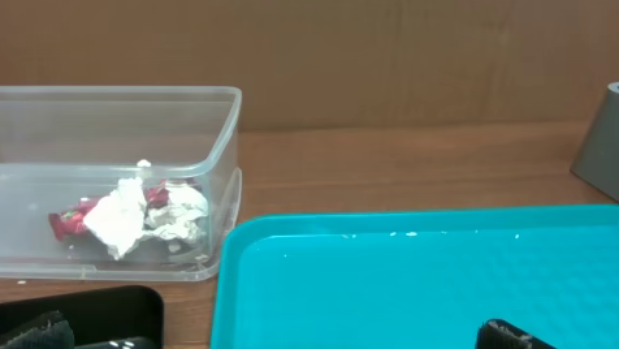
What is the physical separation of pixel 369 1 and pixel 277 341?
1.428 ft

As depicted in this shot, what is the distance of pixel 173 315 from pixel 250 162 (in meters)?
0.252

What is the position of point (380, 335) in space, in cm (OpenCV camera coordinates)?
(4.9, 11.3, 29.7)

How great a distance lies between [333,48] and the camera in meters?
0.574

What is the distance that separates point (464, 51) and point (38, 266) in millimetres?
566

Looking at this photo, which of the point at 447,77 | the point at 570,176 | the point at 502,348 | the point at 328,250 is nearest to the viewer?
the point at 502,348

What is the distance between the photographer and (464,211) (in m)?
0.410

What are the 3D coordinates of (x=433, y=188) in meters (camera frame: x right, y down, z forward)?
(0.137, 0.016, 0.483)

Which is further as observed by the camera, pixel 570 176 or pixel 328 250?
pixel 570 176

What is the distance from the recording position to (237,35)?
55.1 cm

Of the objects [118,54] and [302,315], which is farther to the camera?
[118,54]

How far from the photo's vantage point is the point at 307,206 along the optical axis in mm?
443

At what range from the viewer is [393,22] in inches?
22.28

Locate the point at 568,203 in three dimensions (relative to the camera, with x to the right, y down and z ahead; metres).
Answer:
(0.270, 0.031, 0.461)

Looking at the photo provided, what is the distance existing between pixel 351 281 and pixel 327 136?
0.292m

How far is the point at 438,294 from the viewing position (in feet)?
1.097

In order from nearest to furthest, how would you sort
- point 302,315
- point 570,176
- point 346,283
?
point 302,315 → point 346,283 → point 570,176

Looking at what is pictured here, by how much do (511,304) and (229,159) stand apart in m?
0.256

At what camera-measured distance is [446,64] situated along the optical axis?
60.3cm

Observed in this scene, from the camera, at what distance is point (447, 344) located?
0.293 metres

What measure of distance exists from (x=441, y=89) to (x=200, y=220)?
16.86 inches

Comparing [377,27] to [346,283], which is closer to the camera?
[346,283]

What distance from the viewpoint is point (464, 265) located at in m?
0.367
